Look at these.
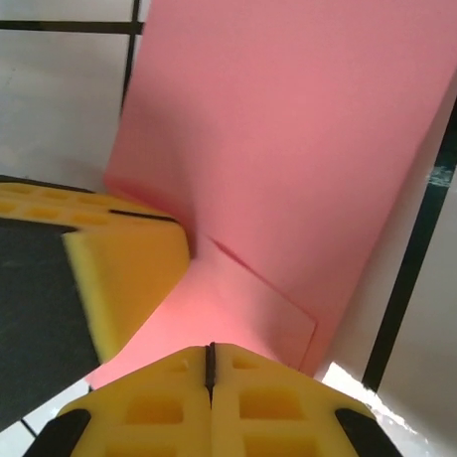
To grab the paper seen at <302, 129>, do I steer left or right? right
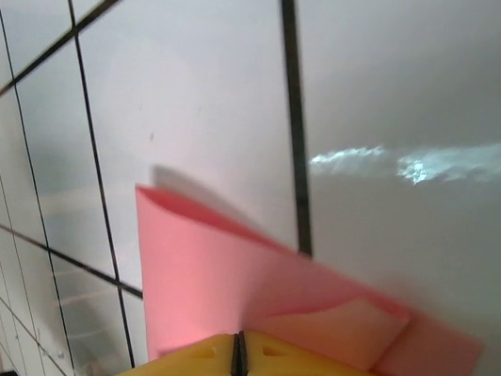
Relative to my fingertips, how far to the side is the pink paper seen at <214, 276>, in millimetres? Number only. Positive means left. +7
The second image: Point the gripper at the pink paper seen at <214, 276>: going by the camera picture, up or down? up
